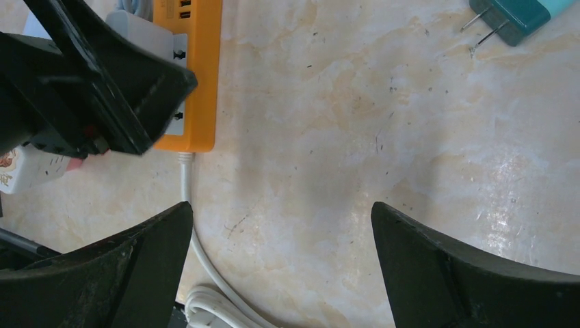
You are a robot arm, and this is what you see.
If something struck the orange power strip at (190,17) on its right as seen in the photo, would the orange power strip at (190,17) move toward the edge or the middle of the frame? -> the edge
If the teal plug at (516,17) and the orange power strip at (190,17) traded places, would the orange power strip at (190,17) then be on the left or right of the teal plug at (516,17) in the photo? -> right
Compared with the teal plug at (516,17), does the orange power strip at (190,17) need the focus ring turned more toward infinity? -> yes
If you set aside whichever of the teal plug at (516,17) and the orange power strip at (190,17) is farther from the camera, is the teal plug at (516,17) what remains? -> yes
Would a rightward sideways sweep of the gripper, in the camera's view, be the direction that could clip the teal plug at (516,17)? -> yes
